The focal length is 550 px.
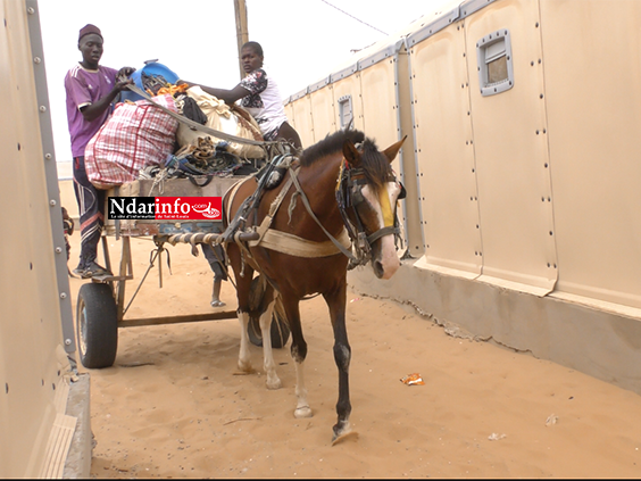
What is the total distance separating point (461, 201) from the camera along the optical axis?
5.53 metres

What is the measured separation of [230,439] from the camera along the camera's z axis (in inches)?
132

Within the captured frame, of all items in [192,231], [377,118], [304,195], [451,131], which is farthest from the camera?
[377,118]

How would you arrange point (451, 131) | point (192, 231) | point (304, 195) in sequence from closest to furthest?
point (304, 195) < point (192, 231) < point (451, 131)

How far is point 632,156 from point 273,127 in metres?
3.06

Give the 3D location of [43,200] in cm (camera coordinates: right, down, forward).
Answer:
(-138, -20, 279)

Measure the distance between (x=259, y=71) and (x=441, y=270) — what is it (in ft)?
9.09

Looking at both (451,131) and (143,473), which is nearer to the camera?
(143,473)

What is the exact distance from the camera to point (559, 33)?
4032 mm

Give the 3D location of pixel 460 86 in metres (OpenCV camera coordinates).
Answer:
(1.36, -1.49, 5.31)

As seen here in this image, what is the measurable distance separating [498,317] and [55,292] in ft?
12.0

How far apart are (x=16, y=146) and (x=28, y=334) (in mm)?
788

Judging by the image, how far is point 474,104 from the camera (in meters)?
5.13

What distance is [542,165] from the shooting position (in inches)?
172

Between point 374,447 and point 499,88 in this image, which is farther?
point 499,88

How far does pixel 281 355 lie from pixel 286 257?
218 cm

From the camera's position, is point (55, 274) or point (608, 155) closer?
point (55, 274)

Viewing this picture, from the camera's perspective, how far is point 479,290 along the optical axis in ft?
17.0

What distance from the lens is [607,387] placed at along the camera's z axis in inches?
146

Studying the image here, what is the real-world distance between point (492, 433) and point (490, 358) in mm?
1597

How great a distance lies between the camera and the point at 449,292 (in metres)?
5.70

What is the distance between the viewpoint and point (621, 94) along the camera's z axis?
11.7 ft

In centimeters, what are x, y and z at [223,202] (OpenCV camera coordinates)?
(-78, -30, 445)
